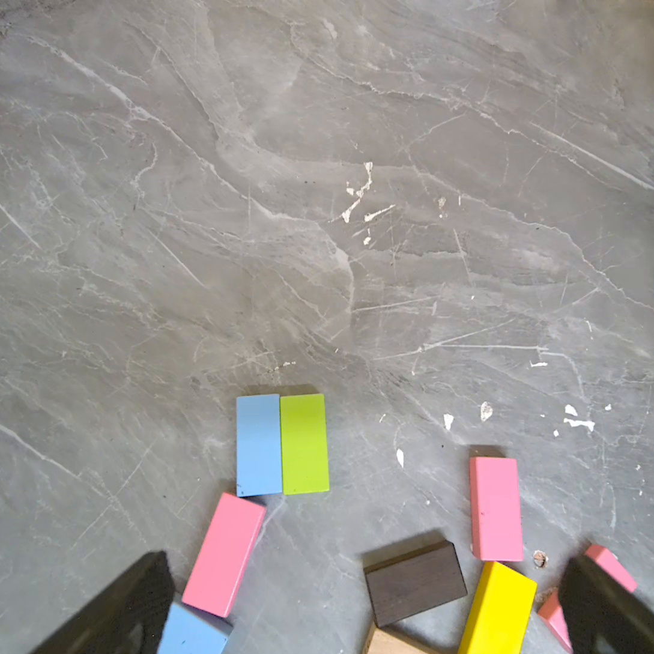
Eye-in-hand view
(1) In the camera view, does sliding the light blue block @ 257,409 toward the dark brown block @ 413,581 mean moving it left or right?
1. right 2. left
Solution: 1
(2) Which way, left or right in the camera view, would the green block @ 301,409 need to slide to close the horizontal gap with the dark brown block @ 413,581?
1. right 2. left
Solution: 1
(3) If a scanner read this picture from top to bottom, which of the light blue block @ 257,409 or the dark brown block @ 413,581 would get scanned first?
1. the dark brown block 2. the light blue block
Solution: 2
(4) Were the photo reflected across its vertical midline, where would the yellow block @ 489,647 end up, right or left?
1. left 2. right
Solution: 1
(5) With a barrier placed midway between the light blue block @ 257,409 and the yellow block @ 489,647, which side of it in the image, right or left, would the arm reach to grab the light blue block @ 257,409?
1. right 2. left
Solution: 2
